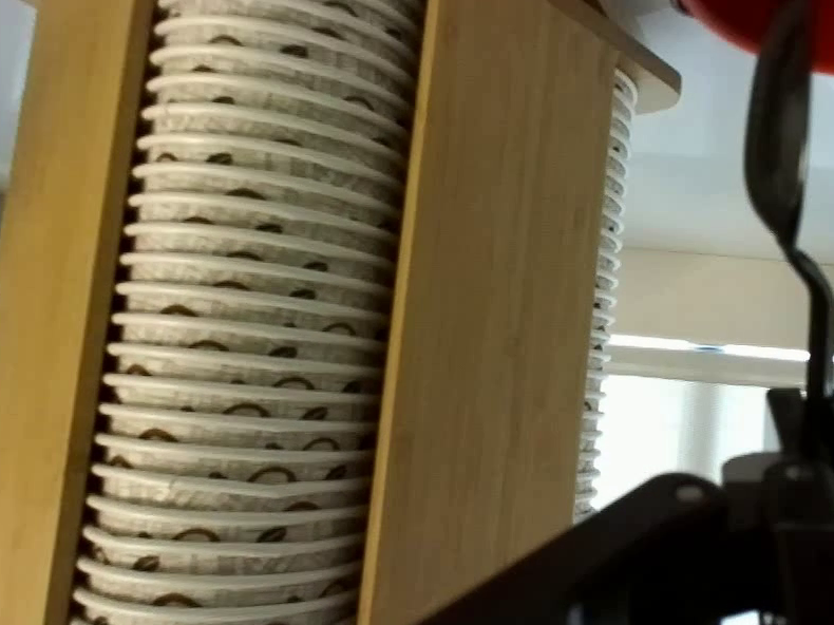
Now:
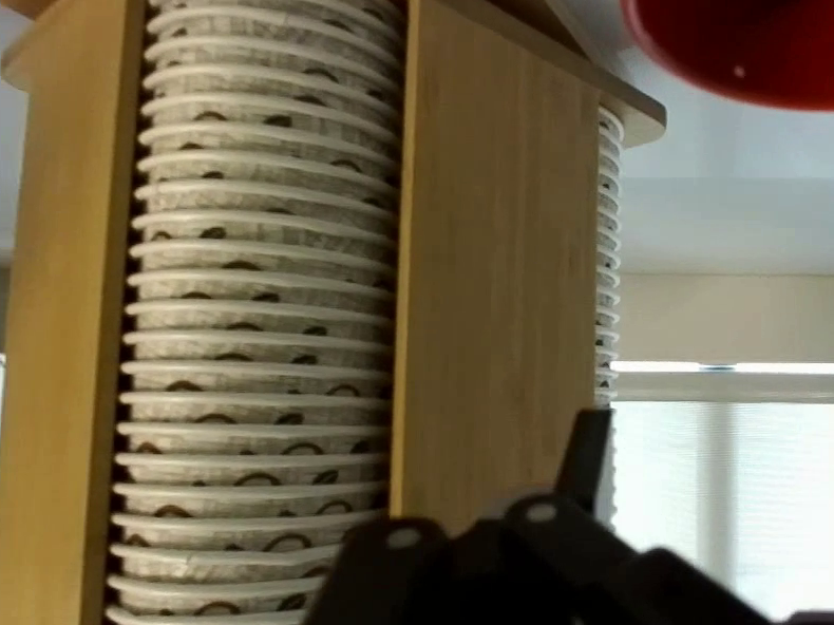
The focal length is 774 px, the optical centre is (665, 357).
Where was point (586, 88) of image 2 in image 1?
[605, 47]
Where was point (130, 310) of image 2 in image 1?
[129, 231]
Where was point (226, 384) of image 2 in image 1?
[222, 312]
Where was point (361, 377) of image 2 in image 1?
[358, 317]
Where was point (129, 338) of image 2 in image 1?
[126, 258]
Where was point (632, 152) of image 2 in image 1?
[644, 119]
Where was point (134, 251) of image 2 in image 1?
[137, 171]
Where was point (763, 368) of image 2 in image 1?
[752, 352]
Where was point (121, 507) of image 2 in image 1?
[106, 427]
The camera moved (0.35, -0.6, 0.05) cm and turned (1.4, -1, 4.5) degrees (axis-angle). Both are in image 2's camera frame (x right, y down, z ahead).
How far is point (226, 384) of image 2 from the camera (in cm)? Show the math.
Match in image 1: (222, 312)
Lens distortion: small
Without the rotation = (222, 312) rotated by (-1.4, 1, -4.5) degrees = (239, 365)
Disparity in y = 365 - 384 = -19 px
Pixels from centre = 365 - 357 = 8 px
Depth = (focal length × move down - pixels from centre × move ahead) / disparity = (774 × (-0.6) - 8 × 0.05) / (-19) = (-464.4 - 0.4) / (-19) = -464.8 / (-19) = 24.5 cm
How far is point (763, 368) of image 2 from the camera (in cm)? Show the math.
Match in image 1: (752, 352)
Lens distortion: small
Without the rotation = (752, 352) rotated by (-1.4, 1, -4.5) degrees = (766, 364)
Disparity in y = 364 - 368 = -4 px, too small to triangulate
Depth by eye ≈ 101.5 cm
